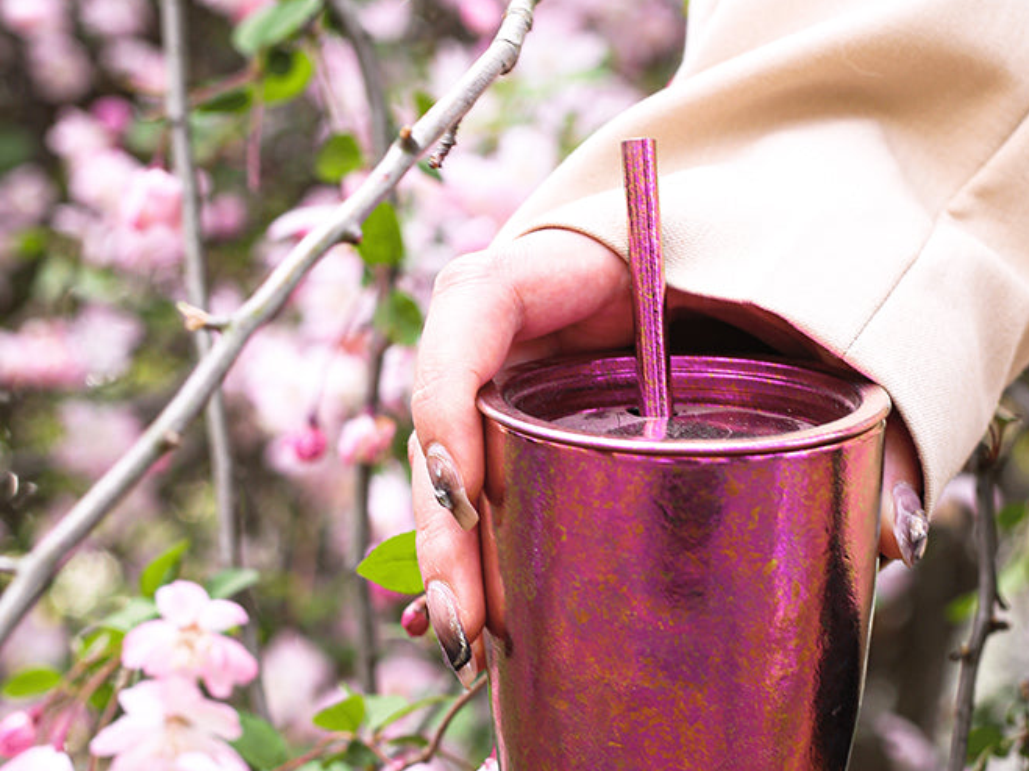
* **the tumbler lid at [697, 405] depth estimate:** 0.521 metres
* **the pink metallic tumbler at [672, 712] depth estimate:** 0.478 metres
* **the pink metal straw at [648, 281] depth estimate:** 0.511 metres
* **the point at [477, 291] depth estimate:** 0.504 metres
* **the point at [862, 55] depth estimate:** 0.568 metres
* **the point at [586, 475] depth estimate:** 0.466 metres
